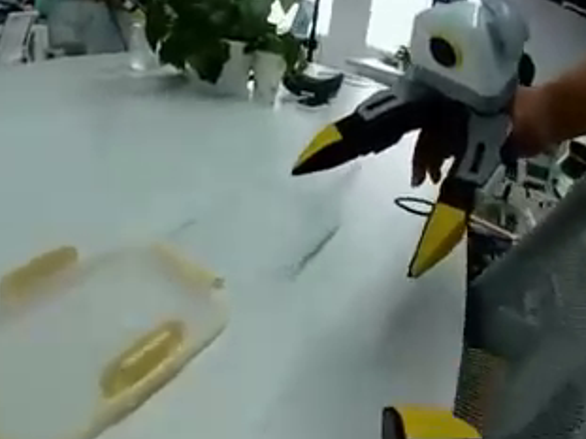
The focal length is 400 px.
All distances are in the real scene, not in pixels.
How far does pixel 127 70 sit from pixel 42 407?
1.01 metres

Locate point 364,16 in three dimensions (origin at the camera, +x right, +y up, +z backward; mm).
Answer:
(1146, 2836, -5103)

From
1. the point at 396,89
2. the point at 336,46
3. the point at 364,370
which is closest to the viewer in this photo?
the point at 364,370

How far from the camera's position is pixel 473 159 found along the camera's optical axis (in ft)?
0.84

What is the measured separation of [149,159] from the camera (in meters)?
0.46

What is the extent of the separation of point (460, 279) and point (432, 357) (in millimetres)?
136

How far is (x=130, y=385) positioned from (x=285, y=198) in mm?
301

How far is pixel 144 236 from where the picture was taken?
0.32 m

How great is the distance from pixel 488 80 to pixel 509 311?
0.673ft

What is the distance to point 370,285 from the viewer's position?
0.34m

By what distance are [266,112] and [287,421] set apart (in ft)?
2.22

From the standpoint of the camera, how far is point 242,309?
0.27 meters

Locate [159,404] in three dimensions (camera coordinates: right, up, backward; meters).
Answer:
(-0.068, -0.100, -0.189)

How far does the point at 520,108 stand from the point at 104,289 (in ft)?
1.12

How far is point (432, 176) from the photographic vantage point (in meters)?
0.37

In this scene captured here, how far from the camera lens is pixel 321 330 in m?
0.27

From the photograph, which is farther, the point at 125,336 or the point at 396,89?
the point at 396,89

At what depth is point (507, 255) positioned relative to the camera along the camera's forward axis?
1.185ft

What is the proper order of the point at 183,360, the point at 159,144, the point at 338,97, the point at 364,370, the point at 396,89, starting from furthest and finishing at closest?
the point at 338,97 → the point at 159,144 → the point at 396,89 → the point at 364,370 → the point at 183,360

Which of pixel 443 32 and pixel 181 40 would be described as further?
pixel 181 40

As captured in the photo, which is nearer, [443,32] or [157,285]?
[443,32]

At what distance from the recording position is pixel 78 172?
392 mm

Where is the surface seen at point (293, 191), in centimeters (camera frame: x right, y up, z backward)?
(0.0, 3.3, -47.0)
